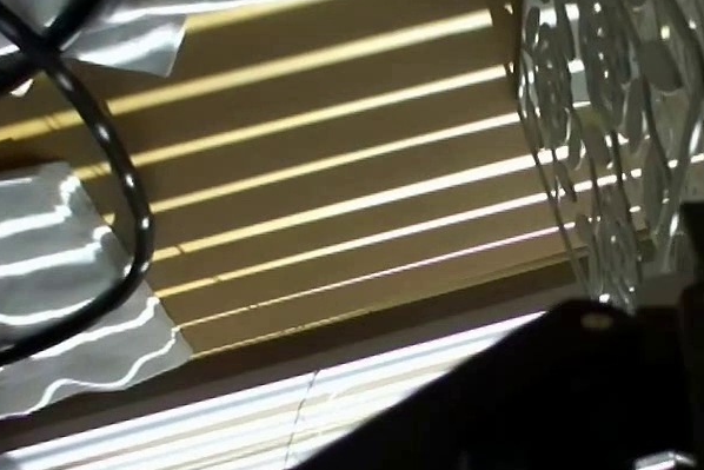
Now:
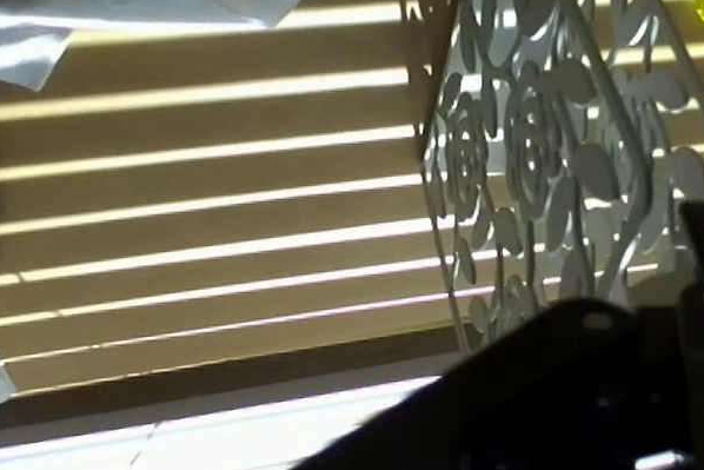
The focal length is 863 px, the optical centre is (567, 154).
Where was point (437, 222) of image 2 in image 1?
[538, 157]
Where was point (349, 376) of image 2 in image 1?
[472, 316]
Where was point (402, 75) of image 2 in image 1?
[485, 18]
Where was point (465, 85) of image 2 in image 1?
[543, 17]
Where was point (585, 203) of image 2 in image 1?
[656, 101]
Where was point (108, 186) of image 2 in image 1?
[241, 157]
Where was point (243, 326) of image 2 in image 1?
[378, 276]
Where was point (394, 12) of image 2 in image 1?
out of view
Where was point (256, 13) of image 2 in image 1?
out of view
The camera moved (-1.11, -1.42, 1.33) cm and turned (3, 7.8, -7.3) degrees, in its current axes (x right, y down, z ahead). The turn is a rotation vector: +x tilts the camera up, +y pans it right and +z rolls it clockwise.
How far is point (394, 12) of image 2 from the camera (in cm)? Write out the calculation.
In image 1: out of view, so can't triangulate
Estimated depth ≈ 32.1 cm
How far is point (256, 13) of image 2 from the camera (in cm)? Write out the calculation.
In image 1: out of view, so can't triangulate
Estimated depth ≈ 29.0 cm
